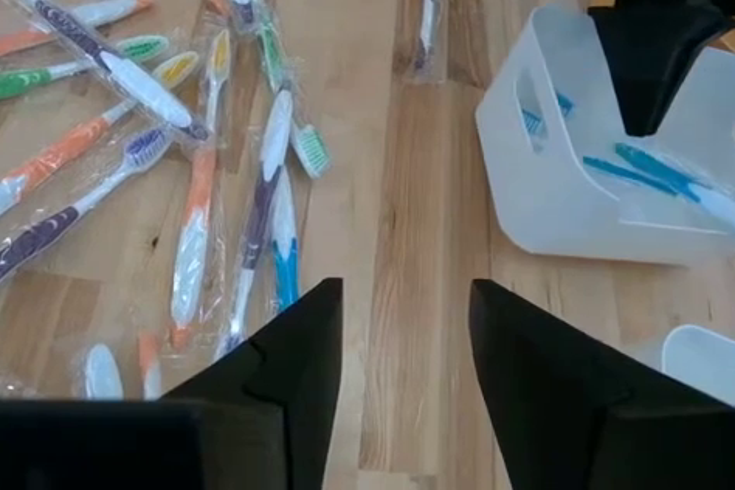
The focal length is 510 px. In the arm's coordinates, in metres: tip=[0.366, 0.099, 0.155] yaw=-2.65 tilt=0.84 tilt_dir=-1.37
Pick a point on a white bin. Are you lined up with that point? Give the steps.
White bin: pixel (579, 213)
Going straight down, the gripper lands at: (278, 384)
Gap right in the image ~ 0.142 m
Gap up in the image ~ 0.084 m
Image right, in the arm's axes = (cos(yaw), sin(yaw)) = (cos(-2.65), sin(-2.65)) = (-0.882, -0.472)
Image up, in the arm's axes = (-sin(yaw), cos(yaw)) = (0.472, -0.882)
Move = gap right * image right + gap up * image up = 0.142 * (-0.882, -0.472) + 0.084 * (0.472, -0.882) = (-0.086, -0.141) m
Goal = tip + move = (0.366, 0.099) + (-0.086, -0.141) = (0.280, -0.042) m
Length of the move = sqrt((-0.086)**2 + (-0.141)**2) = 0.165 m
Lined up (within 0.02 m)? 0.165 >= 0.02, so no
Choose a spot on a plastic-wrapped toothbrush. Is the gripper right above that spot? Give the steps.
Plastic-wrapped toothbrush: pixel (127, 78)
Going straight down, the gripper lands at: (278, 384)
Gap right in the image ~ -0.095 m
Gap up in the image ~ 0.147 m
Image right, in the arm's axes = (cos(yaw), sin(yaw)) = (cos(-2.65), sin(-2.65)) = (-0.882, -0.472)
Image up, in the arm's axes = (-sin(yaw), cos(yaw)) = (0.472, -0.882)
Move = gap right * image right + gap up * image up = -0.095 * (-0.882, -0.472) + 0.147 * (0.472, -0.882) = (0.153, -0.085) m
Goal = tip + move = (0.366, 0.099) + (0.153, -0.085) = (0.519, 0.014) m
Length of the move = sqrt(0.153**2 + (-0.085)**2) = 0.175 m
Lined up (within 0.02 m)? 0.175 >= 0.02, so no
